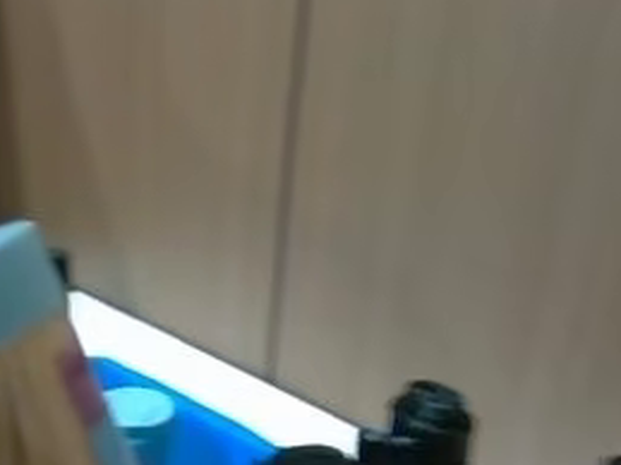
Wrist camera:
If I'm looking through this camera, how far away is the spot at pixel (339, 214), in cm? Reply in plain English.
About 69.9 centimeters.
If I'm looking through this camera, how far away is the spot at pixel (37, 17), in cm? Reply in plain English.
About 85.9 centimeters.
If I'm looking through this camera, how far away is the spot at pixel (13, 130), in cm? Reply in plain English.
About 92.1 centimeters.
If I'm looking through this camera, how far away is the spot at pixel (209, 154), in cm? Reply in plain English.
About 76.4 centimeters.
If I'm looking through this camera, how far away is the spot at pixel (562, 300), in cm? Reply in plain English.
About 60.4 centimeters.
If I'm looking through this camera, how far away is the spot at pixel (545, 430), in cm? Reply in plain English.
About 62.6 centimeters.
